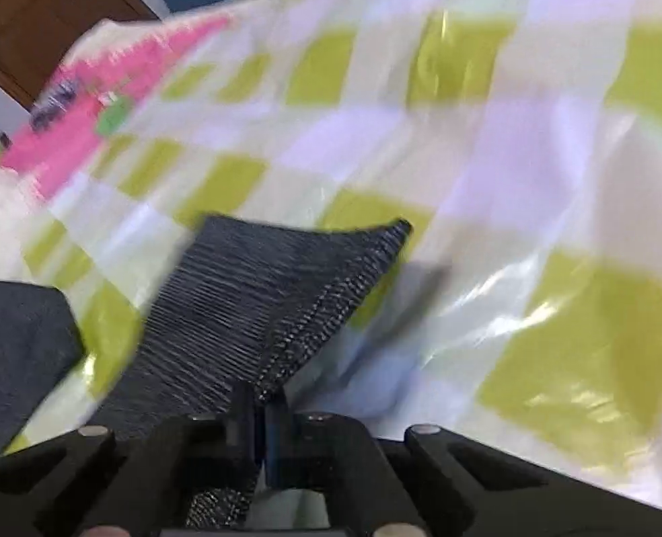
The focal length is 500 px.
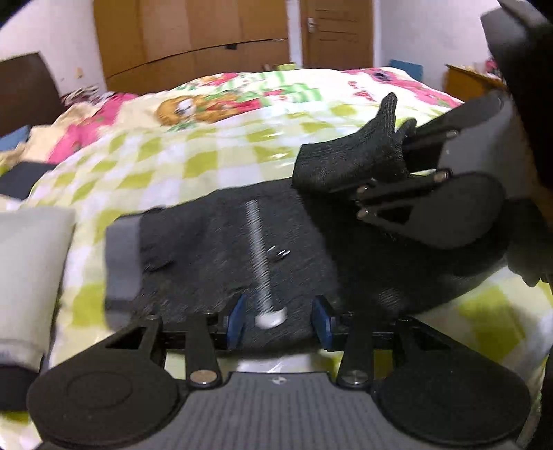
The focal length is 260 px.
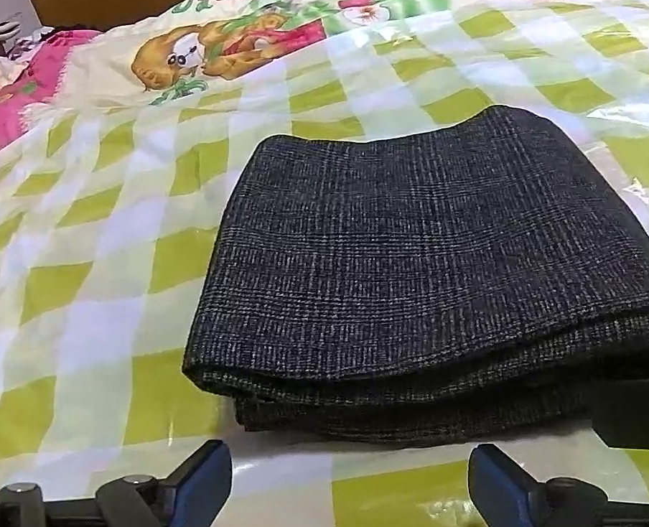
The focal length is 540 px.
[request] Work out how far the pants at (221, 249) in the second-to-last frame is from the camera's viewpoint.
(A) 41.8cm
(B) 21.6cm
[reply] B
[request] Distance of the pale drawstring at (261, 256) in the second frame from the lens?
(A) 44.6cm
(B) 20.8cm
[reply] B
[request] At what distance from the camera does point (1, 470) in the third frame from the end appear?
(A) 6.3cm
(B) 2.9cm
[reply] A
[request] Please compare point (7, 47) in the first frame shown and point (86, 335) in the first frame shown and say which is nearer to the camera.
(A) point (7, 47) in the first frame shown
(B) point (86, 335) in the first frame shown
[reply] B
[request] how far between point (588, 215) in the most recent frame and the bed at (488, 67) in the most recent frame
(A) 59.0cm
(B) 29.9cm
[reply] B
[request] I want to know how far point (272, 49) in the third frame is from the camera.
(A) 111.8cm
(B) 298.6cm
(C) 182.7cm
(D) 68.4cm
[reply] D
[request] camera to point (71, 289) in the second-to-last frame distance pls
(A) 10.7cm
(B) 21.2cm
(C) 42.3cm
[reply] B
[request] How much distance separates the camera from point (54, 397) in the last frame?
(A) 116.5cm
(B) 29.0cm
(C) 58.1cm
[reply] B
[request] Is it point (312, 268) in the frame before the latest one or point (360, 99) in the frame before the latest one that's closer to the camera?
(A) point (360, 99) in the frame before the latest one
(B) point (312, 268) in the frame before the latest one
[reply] B
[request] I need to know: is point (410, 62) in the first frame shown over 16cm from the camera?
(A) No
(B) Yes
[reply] B
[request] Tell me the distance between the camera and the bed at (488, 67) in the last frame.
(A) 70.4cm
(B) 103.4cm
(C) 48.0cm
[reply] C
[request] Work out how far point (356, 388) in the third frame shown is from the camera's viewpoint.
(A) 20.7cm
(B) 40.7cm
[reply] A
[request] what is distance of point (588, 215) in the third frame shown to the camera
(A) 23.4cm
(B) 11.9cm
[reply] A
